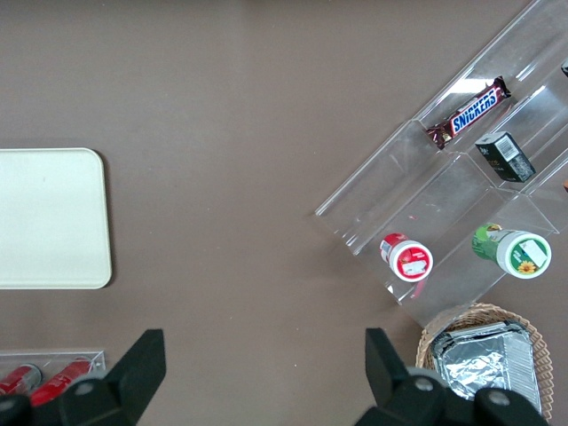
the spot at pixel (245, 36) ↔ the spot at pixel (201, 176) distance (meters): 0.238
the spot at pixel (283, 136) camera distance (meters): 0.591
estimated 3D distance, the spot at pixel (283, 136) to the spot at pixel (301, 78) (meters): 0.097
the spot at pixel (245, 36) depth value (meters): 0.572
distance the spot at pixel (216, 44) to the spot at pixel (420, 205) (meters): 0.429
